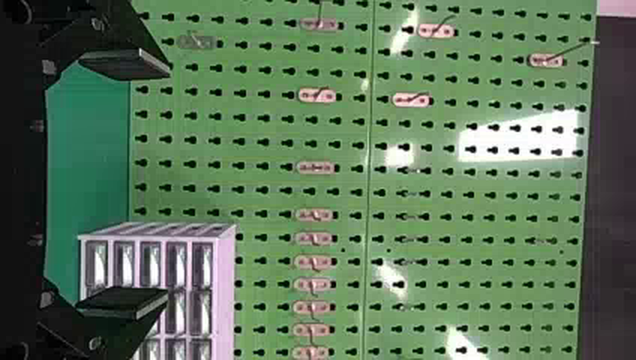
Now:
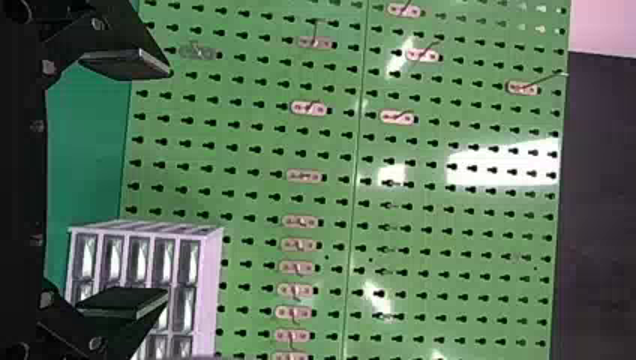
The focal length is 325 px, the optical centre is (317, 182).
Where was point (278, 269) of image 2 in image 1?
[294, 264]
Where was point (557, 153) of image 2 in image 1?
[584, 129]
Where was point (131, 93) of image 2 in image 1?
[130, 91]
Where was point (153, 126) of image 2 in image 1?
[156, 124]
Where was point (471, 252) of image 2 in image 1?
[493, 238]
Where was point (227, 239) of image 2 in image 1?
[240, 236]
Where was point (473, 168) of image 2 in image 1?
[493, 150]
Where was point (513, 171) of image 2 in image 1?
[537, 151]
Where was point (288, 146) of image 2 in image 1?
[297, 136]
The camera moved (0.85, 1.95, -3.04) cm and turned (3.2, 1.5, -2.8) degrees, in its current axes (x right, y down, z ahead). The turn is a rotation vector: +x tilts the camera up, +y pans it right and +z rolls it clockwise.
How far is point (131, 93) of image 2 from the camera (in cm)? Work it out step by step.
In image 1: (130, 91)
Lens distortion: small
Without the rotation = (130, 91) rotated by (-3.2, -1.5, 2.8) degrees = (126, 100)
Disparity in y = 100 - 93 = 7 px, too small to triangulate
Depth ≈ 68.8 cm
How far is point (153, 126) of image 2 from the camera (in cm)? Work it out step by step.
In image 1: (156, 124)
Lens distortion: small
Without the rotation = (156, 124) rotated by (-3.2, -1.5, 2.8) degrees = (149, 134)
Disparity in y = 134 - 126 = 8 px, too small to triangulate
Depth ≈ 69.1 cm
